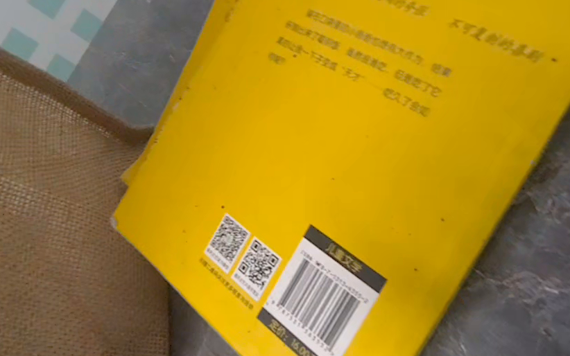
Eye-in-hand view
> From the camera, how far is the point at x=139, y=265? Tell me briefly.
In this image, the depth of the point at x=139, y=265 is roughly 25.0 centimetres.
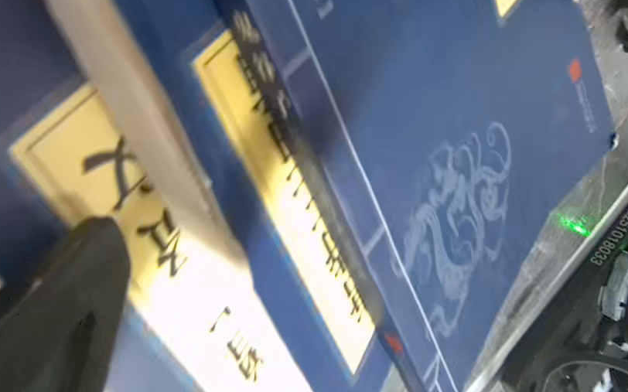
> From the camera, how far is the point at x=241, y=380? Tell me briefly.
In this image, the depth of the point at x=241, y=380 is roughly 13.8 centimetres.
